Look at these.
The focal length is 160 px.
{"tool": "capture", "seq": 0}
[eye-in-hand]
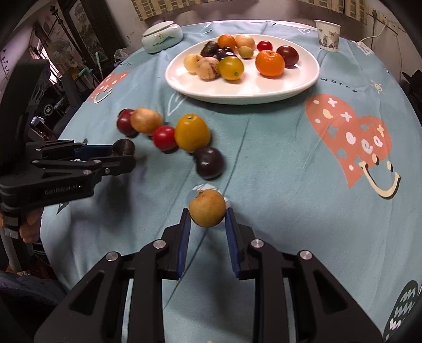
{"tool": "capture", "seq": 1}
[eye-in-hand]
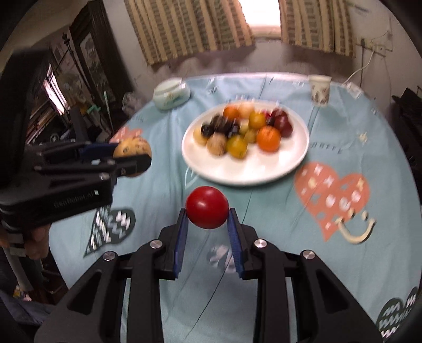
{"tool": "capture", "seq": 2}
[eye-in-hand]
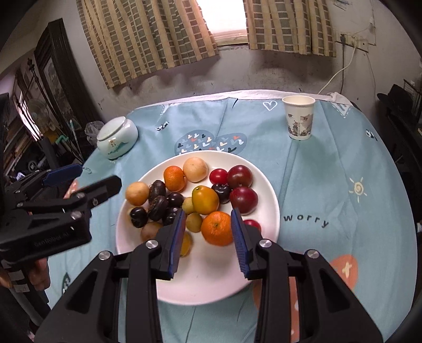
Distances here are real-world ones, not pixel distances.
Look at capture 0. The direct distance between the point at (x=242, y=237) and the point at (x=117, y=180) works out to 0.174 metres.
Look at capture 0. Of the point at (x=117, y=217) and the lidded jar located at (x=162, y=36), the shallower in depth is the point at (x=117, y=217).
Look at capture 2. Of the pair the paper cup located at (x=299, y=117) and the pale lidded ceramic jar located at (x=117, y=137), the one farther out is the pale lidded ceramic jar.
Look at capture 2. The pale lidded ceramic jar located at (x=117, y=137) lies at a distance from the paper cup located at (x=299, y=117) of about 0.439 metres.
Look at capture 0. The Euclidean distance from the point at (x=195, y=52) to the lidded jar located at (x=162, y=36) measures 0.201 metres.
